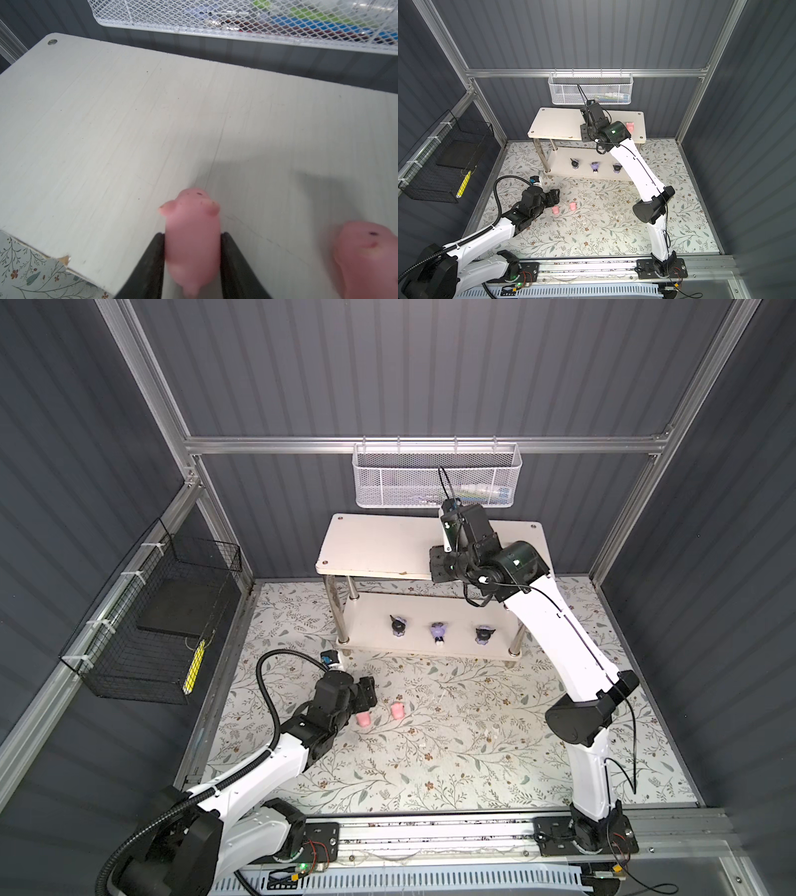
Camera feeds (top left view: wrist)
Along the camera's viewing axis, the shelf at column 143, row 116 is 5.9 inches out.
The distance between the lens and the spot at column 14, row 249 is 16.4 inches.
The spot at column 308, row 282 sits 3.8 inches from the camera.
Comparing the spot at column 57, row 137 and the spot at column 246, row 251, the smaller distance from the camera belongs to the spot at column 246, row 251.
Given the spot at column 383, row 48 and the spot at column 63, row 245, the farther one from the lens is the spot at column 383, row 48.
